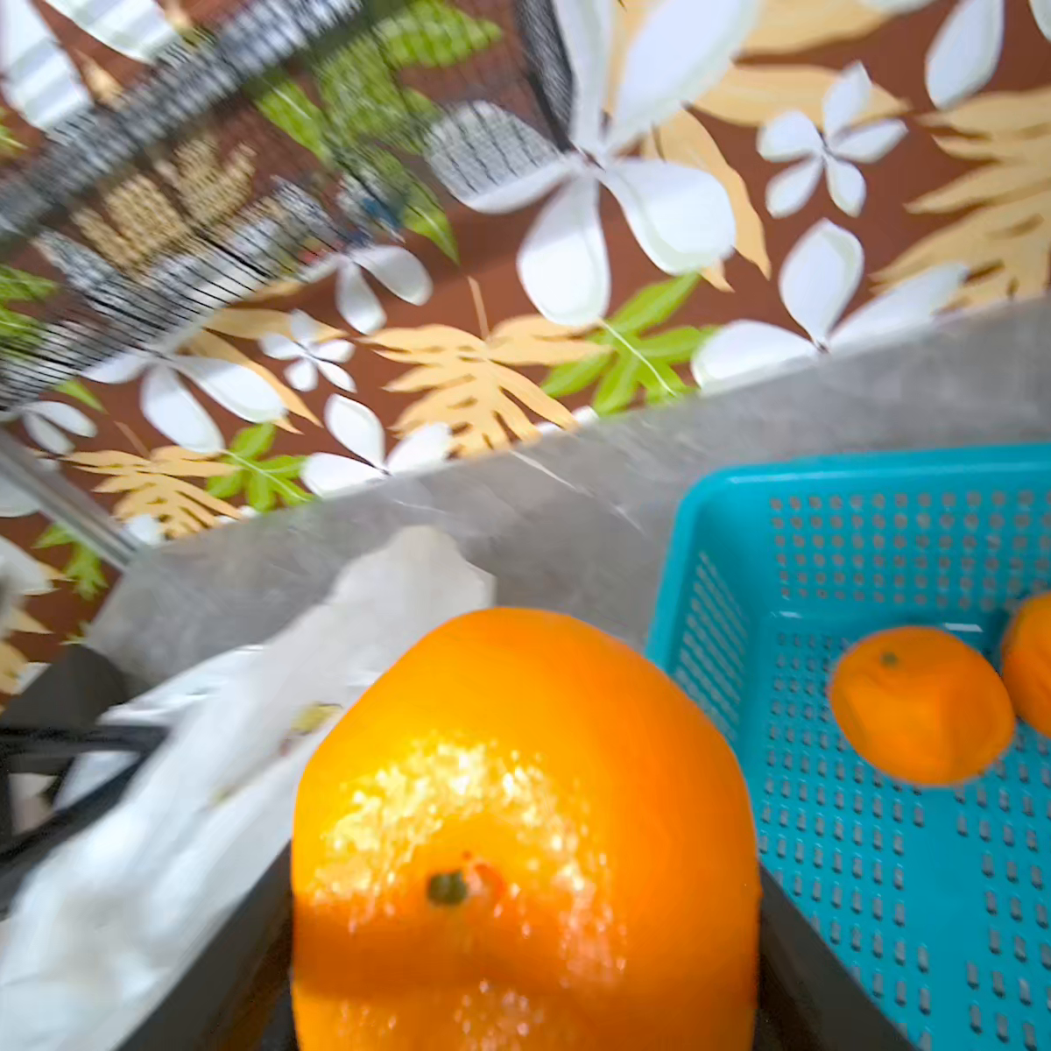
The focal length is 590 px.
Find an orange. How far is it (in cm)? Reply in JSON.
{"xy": [529, 863], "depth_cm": 6.5}
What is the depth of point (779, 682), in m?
0.38
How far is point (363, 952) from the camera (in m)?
0.07
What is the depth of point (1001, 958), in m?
0.26
